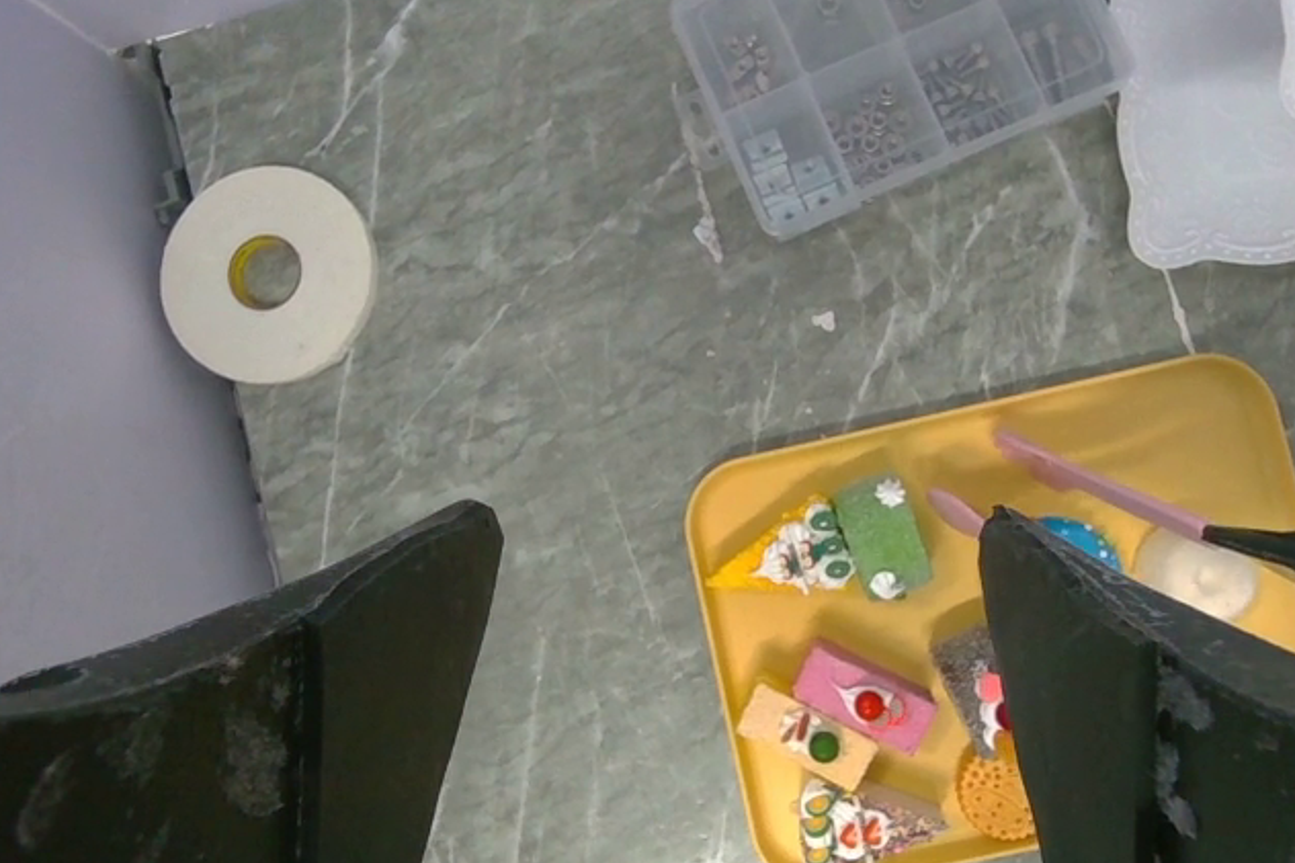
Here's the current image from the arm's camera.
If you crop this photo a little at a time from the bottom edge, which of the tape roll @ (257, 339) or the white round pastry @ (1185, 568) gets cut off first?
the white round pastry
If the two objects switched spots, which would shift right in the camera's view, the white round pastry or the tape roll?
the tape roll
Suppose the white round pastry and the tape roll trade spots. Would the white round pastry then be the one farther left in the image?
yes
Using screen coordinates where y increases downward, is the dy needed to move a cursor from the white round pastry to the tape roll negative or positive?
negative
